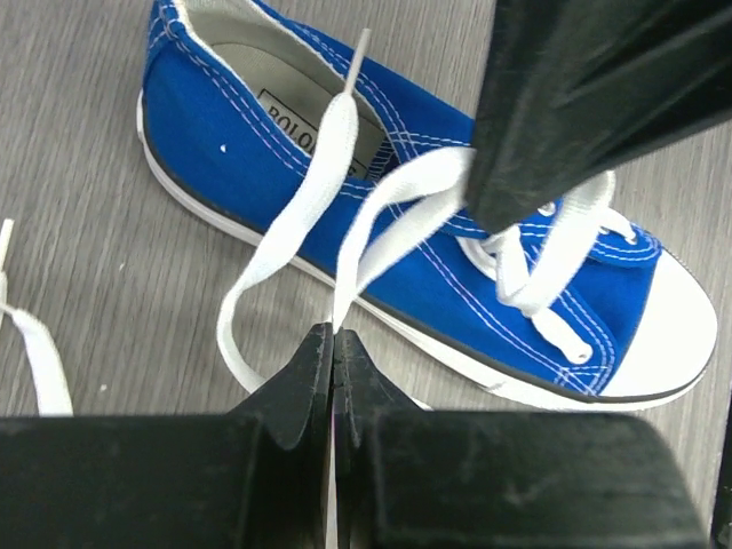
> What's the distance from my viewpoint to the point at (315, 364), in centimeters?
10.7cm
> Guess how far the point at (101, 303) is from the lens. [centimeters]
17.4cm
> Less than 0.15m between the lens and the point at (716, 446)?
nope
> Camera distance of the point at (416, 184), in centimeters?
11.3cm
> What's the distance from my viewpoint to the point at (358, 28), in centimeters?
21.1cm
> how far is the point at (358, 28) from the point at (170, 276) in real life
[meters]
0.131m
